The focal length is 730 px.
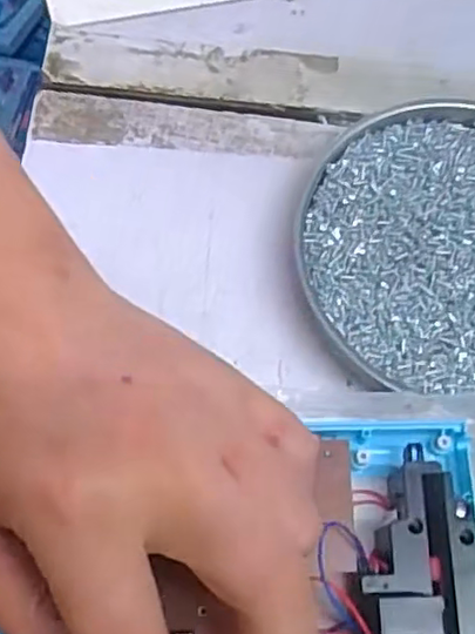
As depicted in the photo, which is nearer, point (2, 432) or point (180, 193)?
point (2, 432)

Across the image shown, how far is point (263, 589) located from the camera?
16.6 cm

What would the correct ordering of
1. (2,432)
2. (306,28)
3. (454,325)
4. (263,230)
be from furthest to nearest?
(306,28) → (263,230) → (454,325) → (2,432)

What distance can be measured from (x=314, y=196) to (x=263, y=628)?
0.187 meters

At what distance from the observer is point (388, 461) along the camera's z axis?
0.811ft

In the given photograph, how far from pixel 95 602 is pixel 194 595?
56 mm

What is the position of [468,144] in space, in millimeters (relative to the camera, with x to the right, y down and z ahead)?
(101, -75, 317)

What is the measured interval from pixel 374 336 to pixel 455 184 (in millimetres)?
79

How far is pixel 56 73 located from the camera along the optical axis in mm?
340

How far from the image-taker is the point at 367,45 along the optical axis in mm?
353

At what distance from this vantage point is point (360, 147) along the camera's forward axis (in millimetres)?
312

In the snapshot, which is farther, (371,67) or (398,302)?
(371,67)

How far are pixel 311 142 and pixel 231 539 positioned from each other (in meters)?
0.216

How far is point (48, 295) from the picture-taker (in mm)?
211

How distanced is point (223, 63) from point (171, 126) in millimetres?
39

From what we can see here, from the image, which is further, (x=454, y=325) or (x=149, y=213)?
(x=149, y=213)

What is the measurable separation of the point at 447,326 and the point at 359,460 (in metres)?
0.081

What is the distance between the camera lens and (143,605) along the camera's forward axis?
0.578 feet

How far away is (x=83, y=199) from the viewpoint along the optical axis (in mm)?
327

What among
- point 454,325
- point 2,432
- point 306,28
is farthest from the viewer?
point 306,28

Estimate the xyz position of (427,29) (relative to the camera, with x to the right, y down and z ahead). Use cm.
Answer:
(9.2, -13.8, 35.5)

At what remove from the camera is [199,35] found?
350 millimetres

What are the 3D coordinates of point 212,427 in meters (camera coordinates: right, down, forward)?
(-0.006, 0.029, 0.192)
